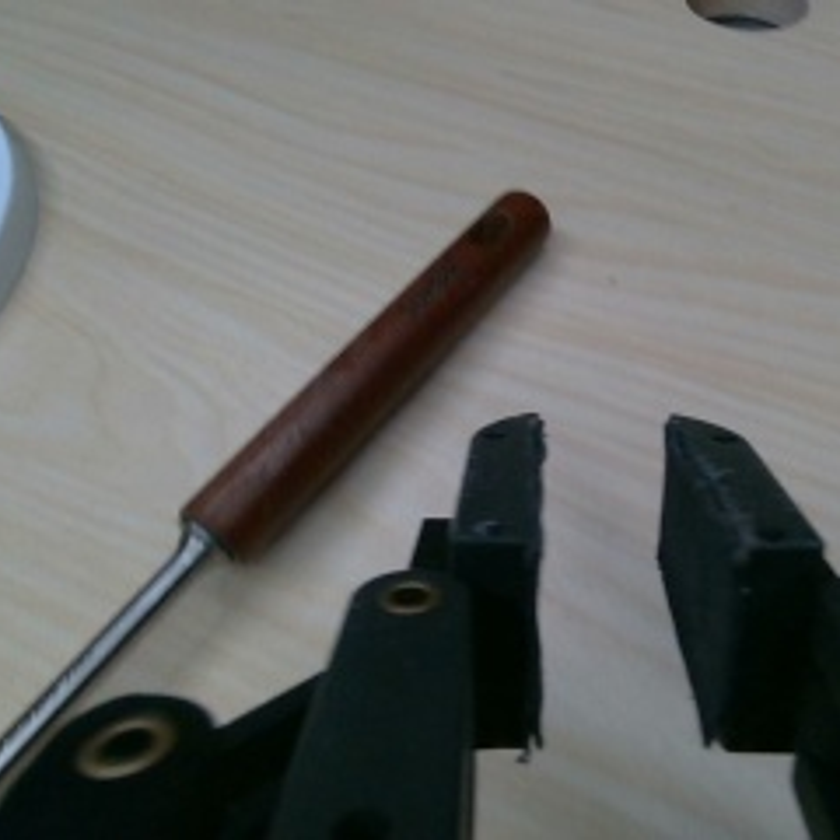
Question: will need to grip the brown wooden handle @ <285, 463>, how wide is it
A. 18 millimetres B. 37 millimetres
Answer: A.

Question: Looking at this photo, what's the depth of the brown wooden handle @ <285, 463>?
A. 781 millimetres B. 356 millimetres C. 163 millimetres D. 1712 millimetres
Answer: C.

